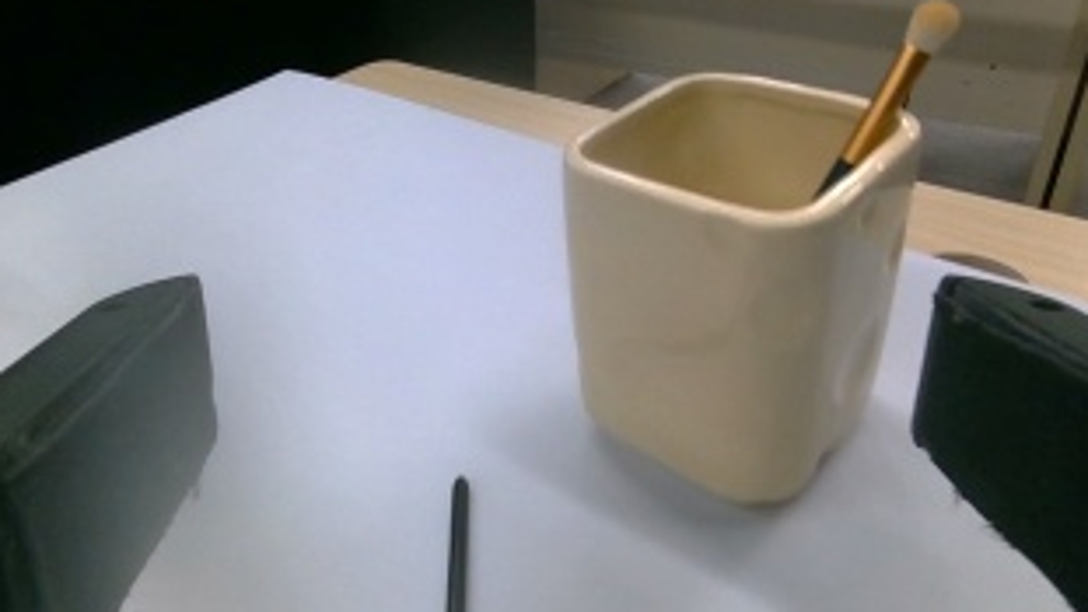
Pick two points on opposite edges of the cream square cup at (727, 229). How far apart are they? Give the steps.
Real size ≈ 13.0 cm
Edge pixels: (679, 472), (758, 78)
Size in pixels = √((758 − 679)² + (472 − 78)²) = 402 px
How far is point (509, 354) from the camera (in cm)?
31.5
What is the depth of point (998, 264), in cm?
35.1
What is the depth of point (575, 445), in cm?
27.0
